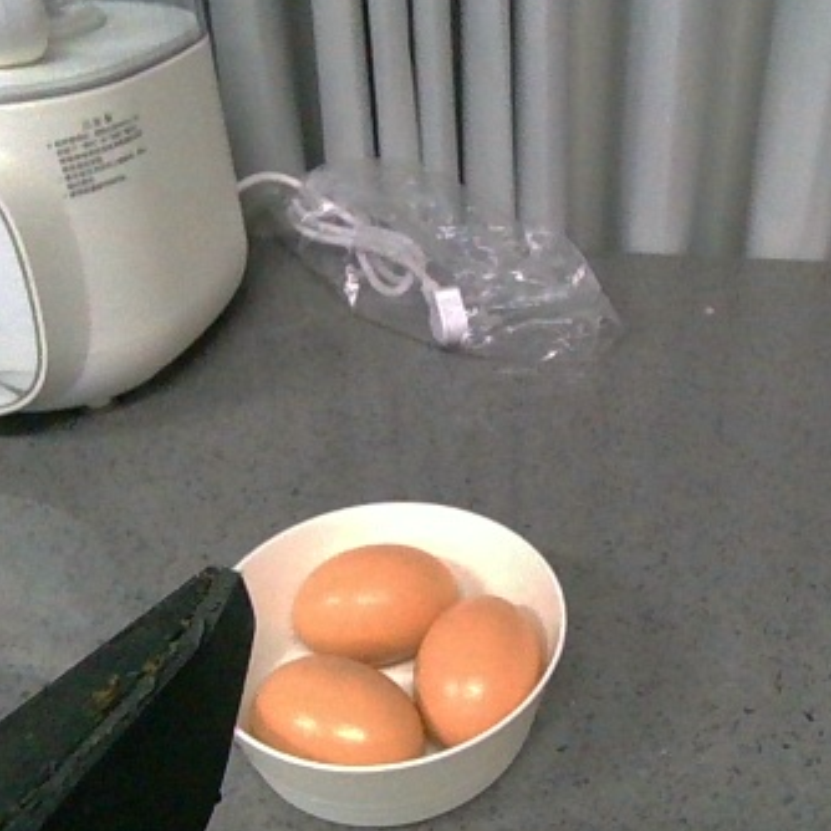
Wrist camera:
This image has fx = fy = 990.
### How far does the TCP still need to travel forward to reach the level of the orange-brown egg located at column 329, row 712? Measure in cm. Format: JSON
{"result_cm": 13.1}

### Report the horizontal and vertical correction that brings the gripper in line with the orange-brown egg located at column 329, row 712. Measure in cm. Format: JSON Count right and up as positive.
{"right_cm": -7.6, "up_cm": -16.6}

